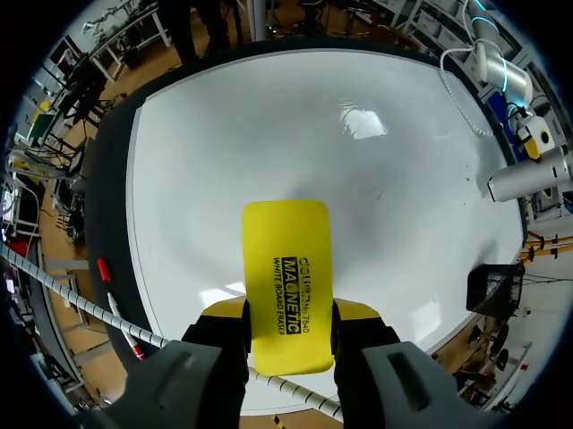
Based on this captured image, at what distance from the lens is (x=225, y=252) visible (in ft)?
0.656

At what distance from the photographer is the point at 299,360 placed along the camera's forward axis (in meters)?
0.083

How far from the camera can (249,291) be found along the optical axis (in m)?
0.089

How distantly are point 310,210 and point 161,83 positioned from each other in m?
0.422

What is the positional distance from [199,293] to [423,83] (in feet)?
1.852

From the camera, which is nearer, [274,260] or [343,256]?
[274,260]

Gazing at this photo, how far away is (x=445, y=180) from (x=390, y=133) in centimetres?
11.9

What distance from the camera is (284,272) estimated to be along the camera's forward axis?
0.090m

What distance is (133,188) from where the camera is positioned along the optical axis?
0.685 feet

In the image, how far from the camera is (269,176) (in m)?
0.214

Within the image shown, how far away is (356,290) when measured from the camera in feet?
0.646

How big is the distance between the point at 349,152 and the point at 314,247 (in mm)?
174

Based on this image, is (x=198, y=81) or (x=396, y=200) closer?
(x=396, y=200)

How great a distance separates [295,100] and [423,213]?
0.241 meters

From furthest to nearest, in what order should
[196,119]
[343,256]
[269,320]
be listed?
[196,119] → [343,256] → [269,320]

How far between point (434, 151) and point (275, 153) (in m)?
0.257

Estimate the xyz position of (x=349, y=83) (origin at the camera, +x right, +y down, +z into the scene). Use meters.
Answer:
(0.097, -0.224, 0.243)

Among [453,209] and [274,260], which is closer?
[274,260]

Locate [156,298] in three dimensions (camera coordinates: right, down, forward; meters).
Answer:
(-0.180, 0.107, 0.187)

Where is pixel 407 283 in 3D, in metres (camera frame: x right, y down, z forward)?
(0.150, 0.084, 0.199)

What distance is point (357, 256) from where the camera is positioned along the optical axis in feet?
0.665

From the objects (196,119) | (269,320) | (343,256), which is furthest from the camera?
(196,119)

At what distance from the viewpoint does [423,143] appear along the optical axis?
0.230 meters
